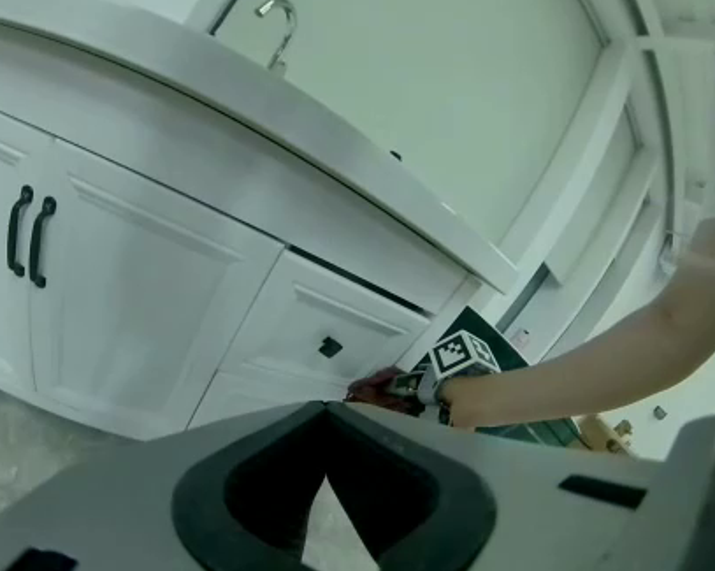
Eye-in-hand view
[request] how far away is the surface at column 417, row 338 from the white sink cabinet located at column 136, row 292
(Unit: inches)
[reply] 17.6 in
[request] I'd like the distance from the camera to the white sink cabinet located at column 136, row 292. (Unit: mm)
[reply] 261 mm
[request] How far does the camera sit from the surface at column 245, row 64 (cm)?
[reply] 17.1 cm
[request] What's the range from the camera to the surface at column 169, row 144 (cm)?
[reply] 20.4 cm
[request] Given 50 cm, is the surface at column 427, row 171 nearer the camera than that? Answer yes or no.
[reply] No
